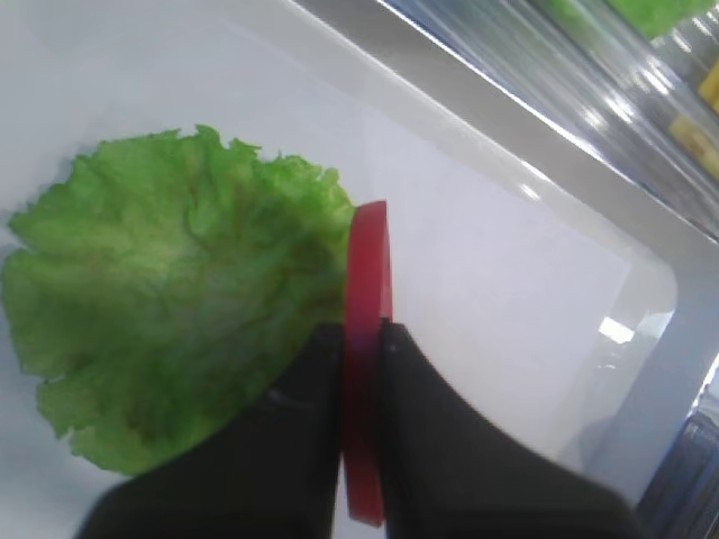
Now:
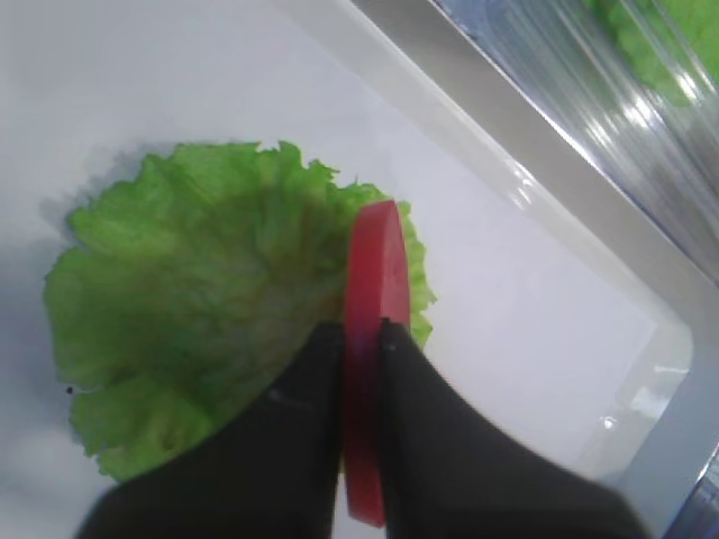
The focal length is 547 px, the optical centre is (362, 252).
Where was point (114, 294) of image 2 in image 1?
[63, 289]
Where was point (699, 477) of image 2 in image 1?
[689, 414]
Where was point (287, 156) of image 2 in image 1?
[207, 139]
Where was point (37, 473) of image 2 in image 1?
[27, 459]
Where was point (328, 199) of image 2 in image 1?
[255, 176]
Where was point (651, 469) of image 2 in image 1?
[641, 411]
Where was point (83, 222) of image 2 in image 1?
[24, 225]
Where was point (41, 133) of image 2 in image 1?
out of view
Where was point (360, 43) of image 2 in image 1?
[279, 20]
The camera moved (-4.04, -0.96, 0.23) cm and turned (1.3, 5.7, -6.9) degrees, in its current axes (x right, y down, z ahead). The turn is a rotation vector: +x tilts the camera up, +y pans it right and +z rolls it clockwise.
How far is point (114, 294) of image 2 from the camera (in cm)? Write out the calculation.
Same point in image 1: (63, 289)
Lens distortion: small
Without the rotation = (63, 289) rotated by (-1.3, -5.7, 6.9) degrees = (-16, 262)
Parallax in x = -16 - 114 = -130 px
Pixels from centre = -16 - 362 = -378 px
Depth = (focal length · move right - pixels from centre · move ahead) / parallax = (547 · (-4.04) - (-378) · 0.23) / (-130) = (-2209.88 - (-86.94)) / (-130) = -2122.94 / (-130) = 16.3 cm
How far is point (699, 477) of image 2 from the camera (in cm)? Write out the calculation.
Same point in image 1: (689, 414)
Lens distortion: small
Without the rotation = (689, 414) rotated by (-1.3, -5.7, 6.9) degrees = (600, 452)
Parallax in x = 600 - 699 = -99 px
Pixels from centre = 600 - 362 = 238 px
Depth = (focal length · move right - pixels from centre · move ahead) / parallax = (547 · (-4.04) - 238 · 0.23) / (-99) = (-2209.88 - 54.74) / (-99) = -2264.62 / (-99) = 22.9 cm
